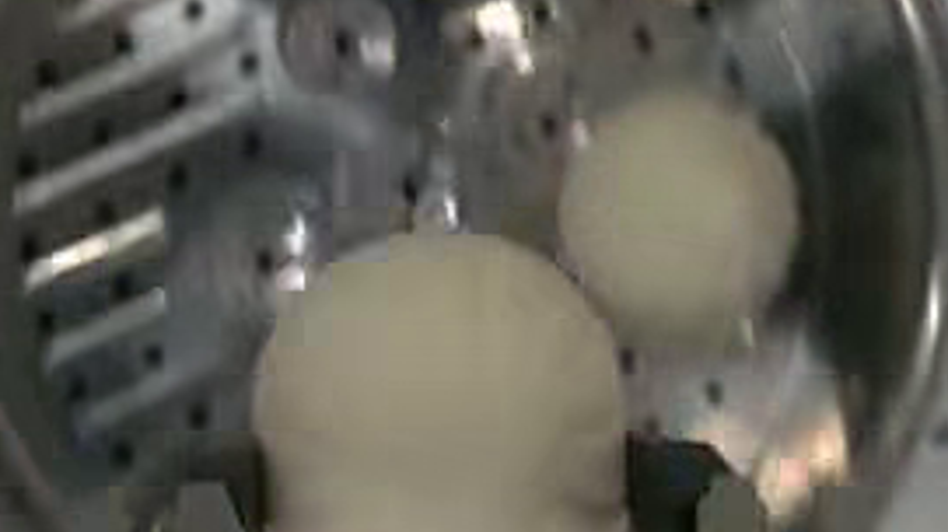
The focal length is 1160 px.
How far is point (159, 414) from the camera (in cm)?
34.7
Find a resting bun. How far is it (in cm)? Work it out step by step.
Location: (680, 222)
Edge pixels: (567, 168), (786, 277)
Apparent size = sqrt((786 - 567)**2 + (277 - 168)**2) = 245 px
Real size ~ 7.2 cm
Depth = focal length * real size / apparent size = 1160 * 7.2 / 245 = 34.1 cm
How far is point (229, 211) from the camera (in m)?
0.358
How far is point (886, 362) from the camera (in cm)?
32.3
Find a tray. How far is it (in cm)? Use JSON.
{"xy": [215, 92], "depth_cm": 36.2}
